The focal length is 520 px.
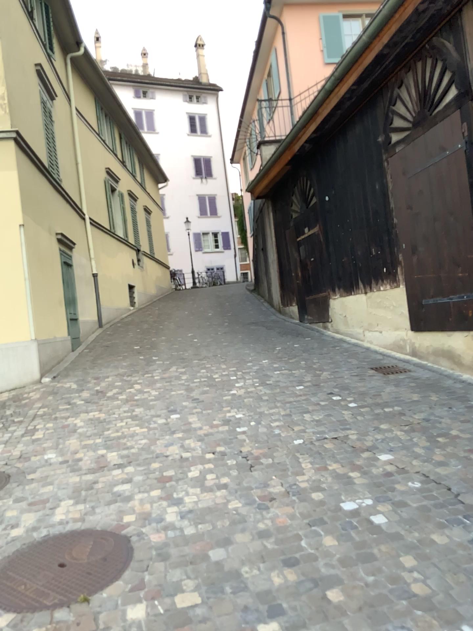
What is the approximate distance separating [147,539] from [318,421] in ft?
7.35

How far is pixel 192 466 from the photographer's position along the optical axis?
396 centimetres

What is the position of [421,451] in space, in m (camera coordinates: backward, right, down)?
(-3.83, 1.34, 1.00)

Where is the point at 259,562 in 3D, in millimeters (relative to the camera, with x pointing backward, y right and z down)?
(-2621, 106, 1243)

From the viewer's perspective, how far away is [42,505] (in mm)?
3498

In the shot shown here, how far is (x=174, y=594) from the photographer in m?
2.41

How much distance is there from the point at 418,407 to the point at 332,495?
2.01 meters

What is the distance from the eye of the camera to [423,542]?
8.81 ft

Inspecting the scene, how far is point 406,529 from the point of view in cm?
281

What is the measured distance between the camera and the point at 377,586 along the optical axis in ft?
7.75

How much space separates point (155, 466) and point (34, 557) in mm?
1287

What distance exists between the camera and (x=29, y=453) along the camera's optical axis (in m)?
4.62

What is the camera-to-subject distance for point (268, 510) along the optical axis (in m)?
3.15

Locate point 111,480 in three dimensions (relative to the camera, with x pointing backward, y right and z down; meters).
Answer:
(-3.82, -0.92, 1.22)

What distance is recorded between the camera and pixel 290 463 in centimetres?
384
